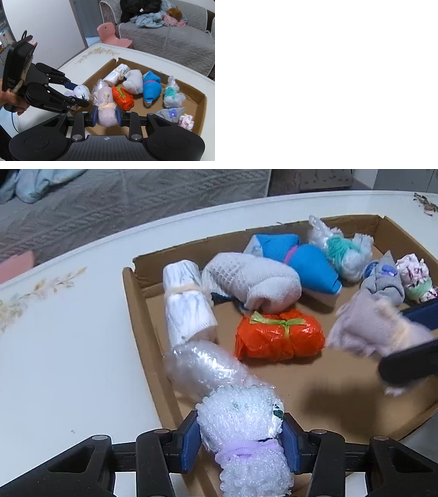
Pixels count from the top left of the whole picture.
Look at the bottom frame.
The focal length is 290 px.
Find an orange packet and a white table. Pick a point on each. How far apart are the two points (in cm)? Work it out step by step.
Orange packet: at (279, 338), depth ~ 20.0 cm
White table: at (53, 344), depth ~ 22.7 cm
Gap across the image ~ 20.2 cm
Depth gap = 22.7 - 20.0 = 2.7 cm
Distance = sqrt(gap across the image**2 + depth gap**2) = sqrt(20.2**2 + 2.7**2) = 20.4 cm
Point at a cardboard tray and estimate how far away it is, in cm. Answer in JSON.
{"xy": [376, 228], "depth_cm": 28.9}
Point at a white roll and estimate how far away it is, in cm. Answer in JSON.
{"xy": [188, 304], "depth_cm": 19.8}
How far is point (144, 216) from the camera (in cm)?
74.3
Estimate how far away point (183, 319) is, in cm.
19.2
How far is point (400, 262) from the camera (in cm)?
24.0
